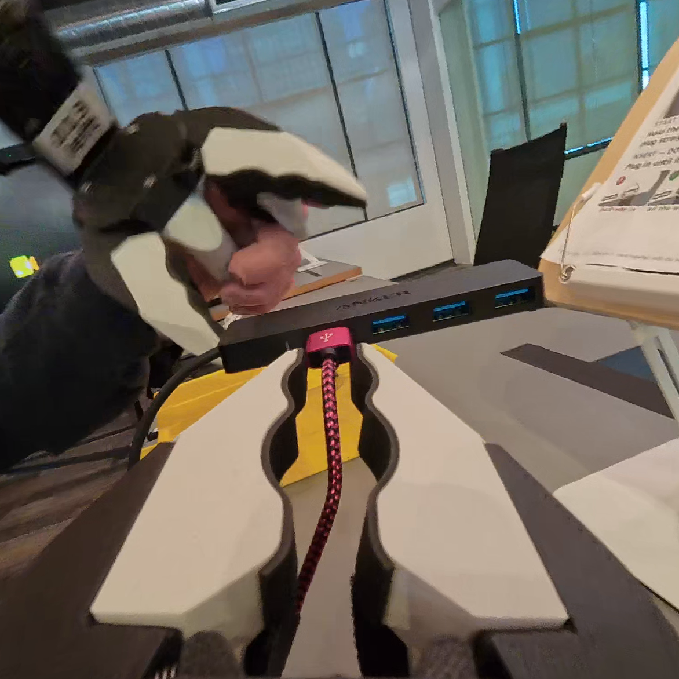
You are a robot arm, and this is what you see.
What's the distance from my viewpoint to pixel x=92, y=308?
Answer:
13.1 in.
How far apart are pixel x=245, y=90 and the black USB hub at x=384, y=314 in real space, point to point?
Answer:
It's about 217.7 in.
is the camera less than 4 in away from pixel x=391, y=581
Yes or no?
Answer:
yes
Give me the direct distance from pixel x=317, y=142 to pixel x=388, y=558.
Answer:
Close to 219.9 in.
How far does pixel x=493, y=609 lie from the point of view of this shot?
Answer:
Roughly 2.4 in.
the depth at the pink USB plug at x=328, y=340?
Answer:
It's 5.7 in away.
